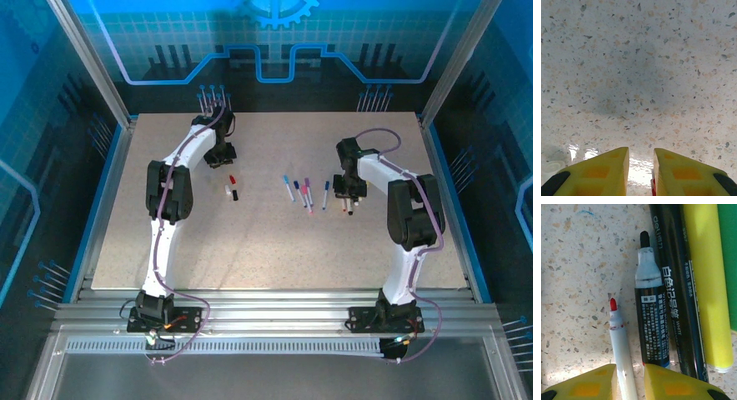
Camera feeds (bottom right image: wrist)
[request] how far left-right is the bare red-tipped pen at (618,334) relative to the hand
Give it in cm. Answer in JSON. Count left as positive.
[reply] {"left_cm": 0.7}
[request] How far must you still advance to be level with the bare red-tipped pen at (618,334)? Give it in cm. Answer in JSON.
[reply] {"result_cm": 1.4}
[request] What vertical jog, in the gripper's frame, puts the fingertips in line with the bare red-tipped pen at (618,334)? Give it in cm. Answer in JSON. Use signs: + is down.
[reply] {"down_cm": -1.6}
